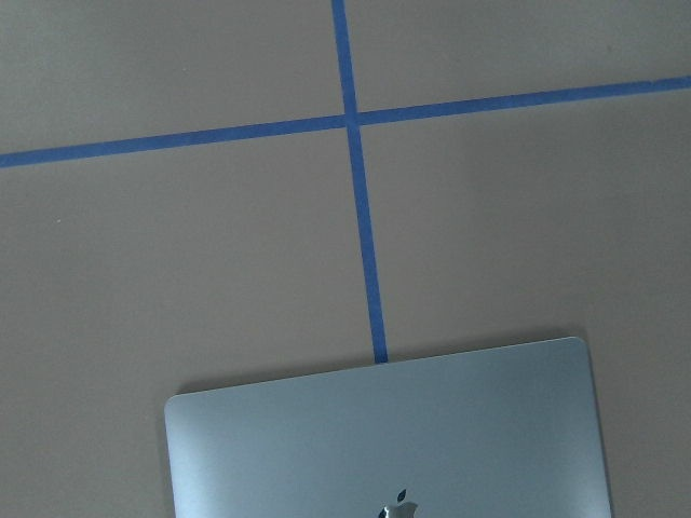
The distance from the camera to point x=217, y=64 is 377 mm.
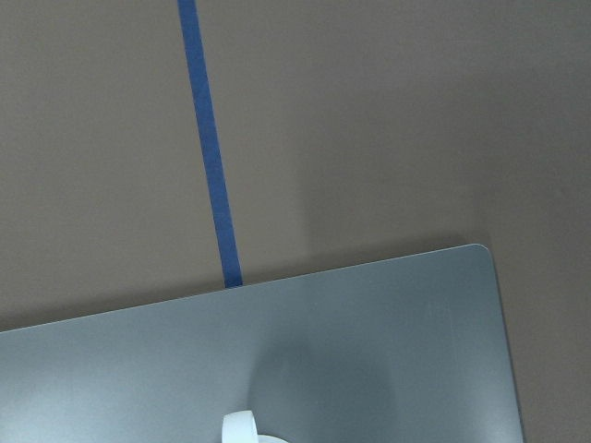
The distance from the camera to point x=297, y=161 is 249 mm.
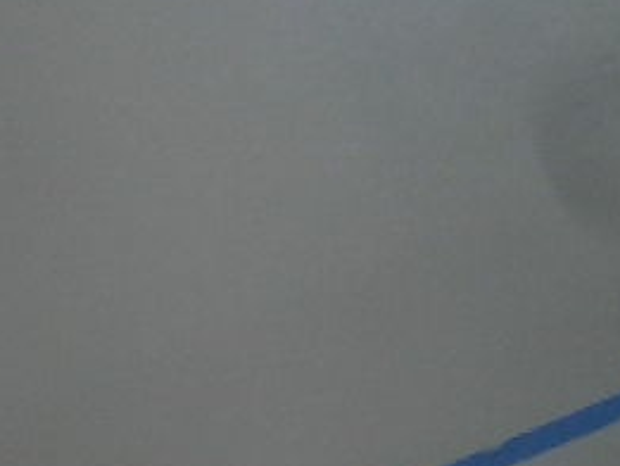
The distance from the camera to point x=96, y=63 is 408 mm.
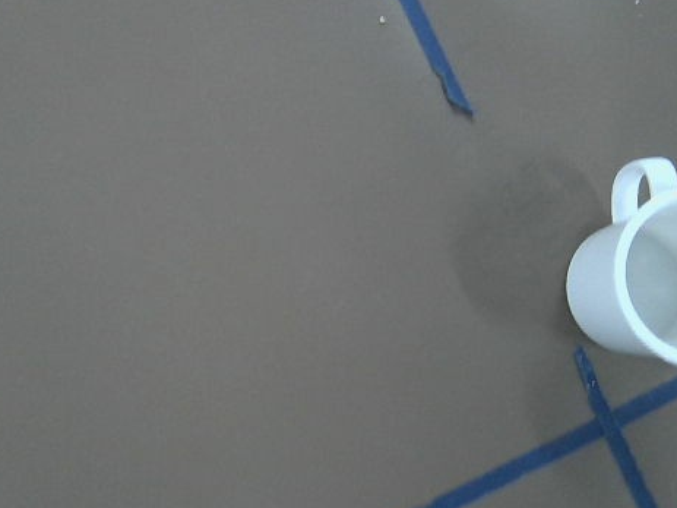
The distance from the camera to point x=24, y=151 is 314 mm.
